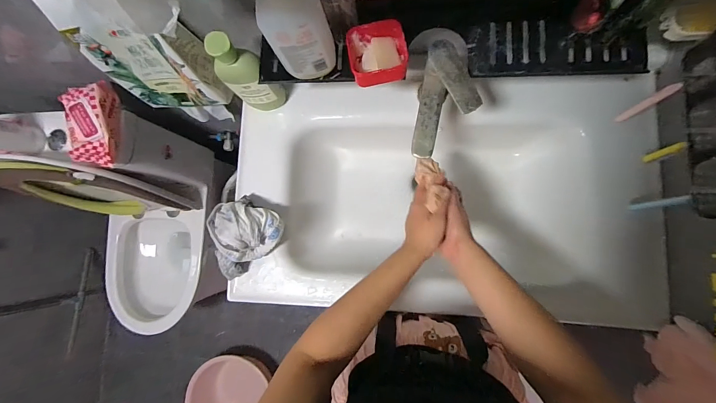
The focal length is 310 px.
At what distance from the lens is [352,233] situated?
2.502 feet

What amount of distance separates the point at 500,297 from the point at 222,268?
49.7 cm

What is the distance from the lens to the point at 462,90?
46.6 centimetres

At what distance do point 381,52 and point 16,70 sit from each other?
3.301ft

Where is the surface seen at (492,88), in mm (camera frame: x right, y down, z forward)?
(273, -229, 631)

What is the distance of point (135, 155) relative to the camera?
82.3cm

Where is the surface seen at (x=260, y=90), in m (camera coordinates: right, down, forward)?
(-0.184, -0.210, 0.584)

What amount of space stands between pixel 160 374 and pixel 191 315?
308mm

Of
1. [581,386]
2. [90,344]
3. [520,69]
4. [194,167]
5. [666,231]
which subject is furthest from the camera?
[90,344]

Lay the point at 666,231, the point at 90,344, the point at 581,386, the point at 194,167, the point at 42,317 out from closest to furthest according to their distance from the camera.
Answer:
the point at 581,386 → the point at 666,231 → the point at 194,167 → the point at 42,317 → the point at 90,344

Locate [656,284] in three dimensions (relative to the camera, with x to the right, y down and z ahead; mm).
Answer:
(528, 147, 549)

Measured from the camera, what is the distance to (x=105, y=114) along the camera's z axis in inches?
28.38

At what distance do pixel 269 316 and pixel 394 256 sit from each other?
1337 mm

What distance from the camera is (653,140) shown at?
1.862 ft

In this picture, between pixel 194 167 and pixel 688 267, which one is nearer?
pixel 688 267

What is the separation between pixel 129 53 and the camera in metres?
0.561

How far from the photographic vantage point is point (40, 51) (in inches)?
33.13

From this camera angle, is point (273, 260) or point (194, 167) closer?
point (273, 260)

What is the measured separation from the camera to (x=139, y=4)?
321 mm

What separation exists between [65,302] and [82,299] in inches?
2.45

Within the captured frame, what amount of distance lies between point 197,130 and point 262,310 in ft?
3.161

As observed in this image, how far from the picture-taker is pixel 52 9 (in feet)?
1.554

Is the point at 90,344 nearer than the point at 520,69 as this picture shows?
No
